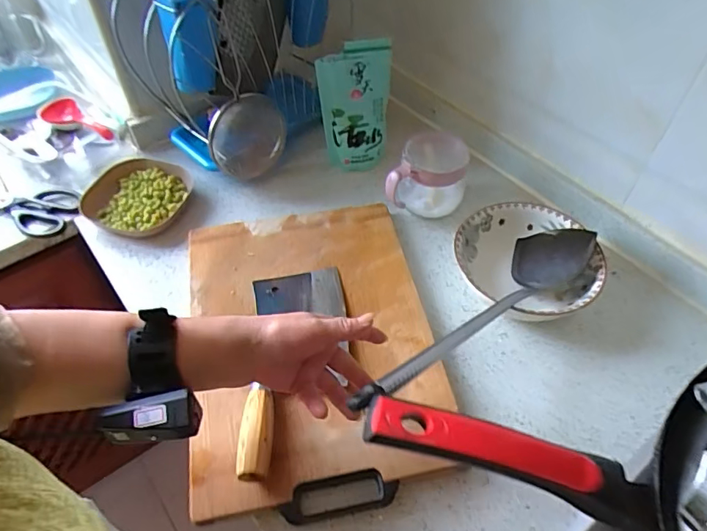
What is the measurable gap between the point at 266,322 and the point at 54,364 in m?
0.161

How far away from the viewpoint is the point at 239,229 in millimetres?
697

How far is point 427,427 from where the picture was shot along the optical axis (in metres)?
0.333

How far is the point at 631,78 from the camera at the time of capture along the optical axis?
92.1 centimetres

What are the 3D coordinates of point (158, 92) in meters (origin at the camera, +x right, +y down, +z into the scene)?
(-0.283, -0.250, 0.739)

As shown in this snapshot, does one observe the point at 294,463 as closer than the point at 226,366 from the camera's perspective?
No

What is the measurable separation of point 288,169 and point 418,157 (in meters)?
0.221

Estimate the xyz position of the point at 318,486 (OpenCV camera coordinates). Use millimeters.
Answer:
(-34, 216, 499)

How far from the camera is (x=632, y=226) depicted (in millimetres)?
673

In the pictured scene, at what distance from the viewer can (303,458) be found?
0.505 metres

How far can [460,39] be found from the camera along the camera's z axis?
117.3cm

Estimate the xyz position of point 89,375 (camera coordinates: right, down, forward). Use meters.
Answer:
(-0.203, 0.084, 0.392)

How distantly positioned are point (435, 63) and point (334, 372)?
3.368ft

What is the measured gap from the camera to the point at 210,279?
2.107 feet

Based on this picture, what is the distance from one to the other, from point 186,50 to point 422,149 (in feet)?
1.075

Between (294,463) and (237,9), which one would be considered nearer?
(294,463)

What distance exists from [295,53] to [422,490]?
690mm

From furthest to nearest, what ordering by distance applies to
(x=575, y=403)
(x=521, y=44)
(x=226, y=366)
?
(x=521, y=44)
(x=575, y=403)
(x=226, y=366)

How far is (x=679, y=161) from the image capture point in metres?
0.612

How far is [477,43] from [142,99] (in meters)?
0.715

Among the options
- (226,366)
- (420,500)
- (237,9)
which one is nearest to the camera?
(226,366)

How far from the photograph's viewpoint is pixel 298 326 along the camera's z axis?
427 millimetres

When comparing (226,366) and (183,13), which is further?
(183,13)
